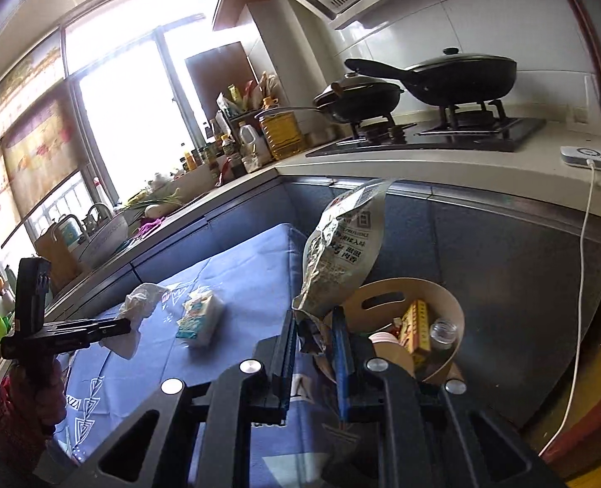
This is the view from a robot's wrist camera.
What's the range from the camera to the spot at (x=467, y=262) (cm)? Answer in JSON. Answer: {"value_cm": 42.0}
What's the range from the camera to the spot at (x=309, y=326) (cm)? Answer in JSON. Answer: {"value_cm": 11.7}
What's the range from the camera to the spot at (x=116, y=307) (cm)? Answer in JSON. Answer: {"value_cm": 75.0}
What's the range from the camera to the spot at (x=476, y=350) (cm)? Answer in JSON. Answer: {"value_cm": 48.3}
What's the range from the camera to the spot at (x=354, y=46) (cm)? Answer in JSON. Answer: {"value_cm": 93.8}
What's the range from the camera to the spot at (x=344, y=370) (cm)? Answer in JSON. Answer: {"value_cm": 7.7}
